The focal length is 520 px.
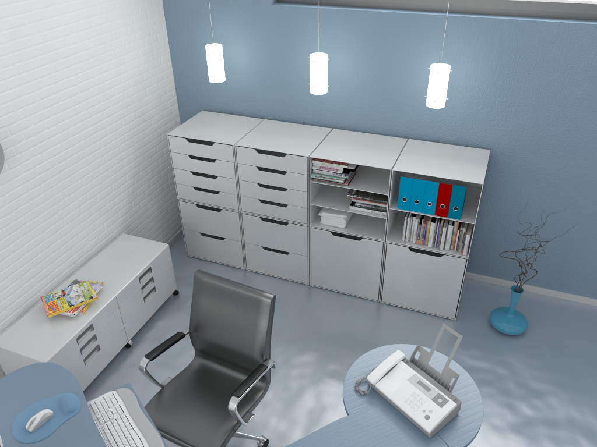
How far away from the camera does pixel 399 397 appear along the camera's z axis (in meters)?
2.25

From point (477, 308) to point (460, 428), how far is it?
1860 mm

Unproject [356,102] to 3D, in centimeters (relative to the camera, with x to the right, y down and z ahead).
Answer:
(43, -89, 380)

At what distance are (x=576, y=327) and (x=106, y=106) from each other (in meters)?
3.70

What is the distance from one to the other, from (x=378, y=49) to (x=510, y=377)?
2.35 metres

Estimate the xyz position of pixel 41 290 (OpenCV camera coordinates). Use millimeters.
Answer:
(-1680, 440, 3381)

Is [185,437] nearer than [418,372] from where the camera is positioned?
No

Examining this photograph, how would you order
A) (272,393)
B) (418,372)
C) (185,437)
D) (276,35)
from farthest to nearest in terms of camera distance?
(276,35)
(272,393)
(185,437)
(418,372)

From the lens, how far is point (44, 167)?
3.21 m

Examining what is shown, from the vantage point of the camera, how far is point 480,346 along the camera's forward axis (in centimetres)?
359

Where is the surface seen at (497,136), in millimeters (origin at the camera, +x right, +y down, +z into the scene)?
(1367, -598, 3549)

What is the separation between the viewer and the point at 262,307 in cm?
265

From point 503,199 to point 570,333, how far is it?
1.06 metres

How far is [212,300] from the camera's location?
2.78 m

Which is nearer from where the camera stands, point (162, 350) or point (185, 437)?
point (185, 437)

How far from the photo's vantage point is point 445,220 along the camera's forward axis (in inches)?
139

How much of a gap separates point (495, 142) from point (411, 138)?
0.57 meters

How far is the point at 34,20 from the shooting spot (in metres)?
2.95

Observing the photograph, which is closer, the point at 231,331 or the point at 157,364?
the point at 231,331

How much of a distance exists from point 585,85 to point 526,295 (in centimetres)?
164

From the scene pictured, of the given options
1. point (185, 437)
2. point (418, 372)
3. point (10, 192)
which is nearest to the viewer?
point (418, 372)

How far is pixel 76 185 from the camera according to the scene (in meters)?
3.49

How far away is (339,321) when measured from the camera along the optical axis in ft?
12.5
